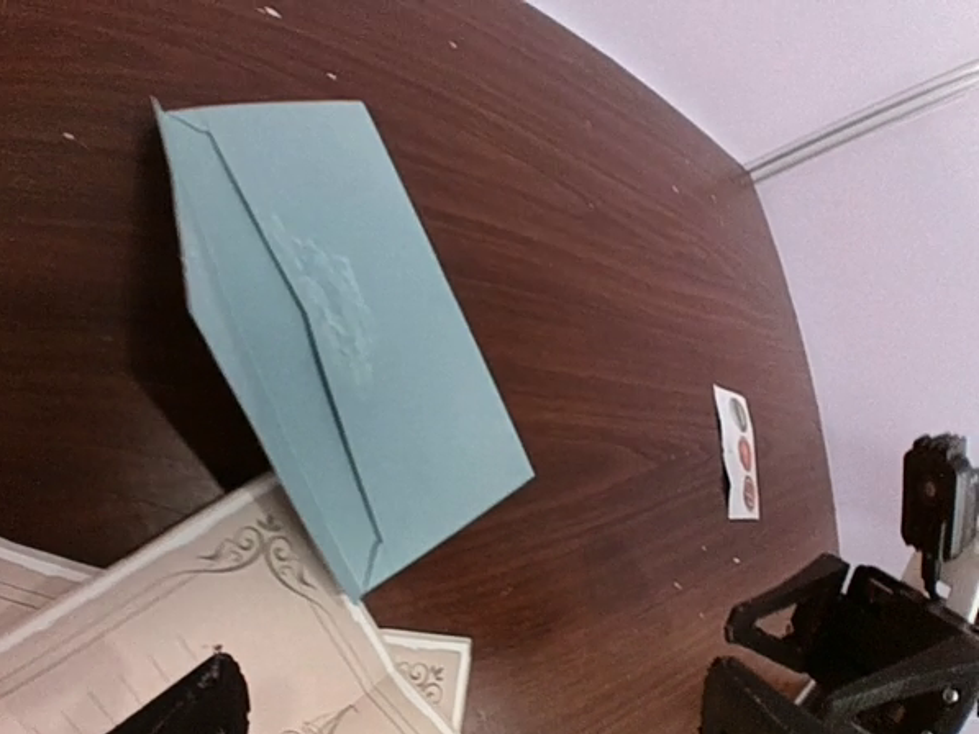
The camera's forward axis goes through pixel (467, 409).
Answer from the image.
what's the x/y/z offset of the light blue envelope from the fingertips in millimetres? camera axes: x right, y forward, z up (-61, 129, 94)
